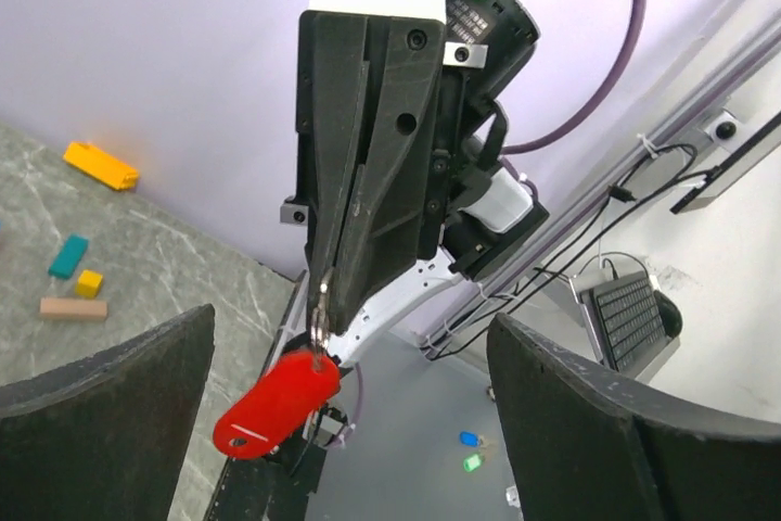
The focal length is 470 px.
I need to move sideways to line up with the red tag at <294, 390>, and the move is 0.016 meters left.
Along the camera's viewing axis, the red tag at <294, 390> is 0.142 meters out.
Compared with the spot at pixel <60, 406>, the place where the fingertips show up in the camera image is higher.
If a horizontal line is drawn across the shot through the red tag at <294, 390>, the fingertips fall above it.
